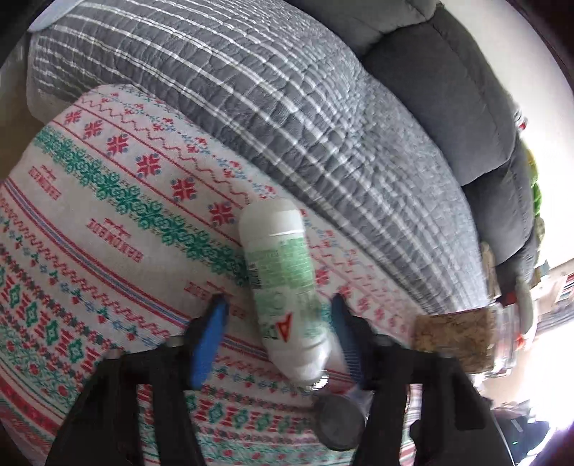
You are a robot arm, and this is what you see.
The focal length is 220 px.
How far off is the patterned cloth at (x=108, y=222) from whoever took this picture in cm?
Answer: 9.9cm
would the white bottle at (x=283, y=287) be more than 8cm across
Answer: nope
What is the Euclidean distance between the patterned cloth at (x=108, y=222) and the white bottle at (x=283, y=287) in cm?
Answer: 10.9cm
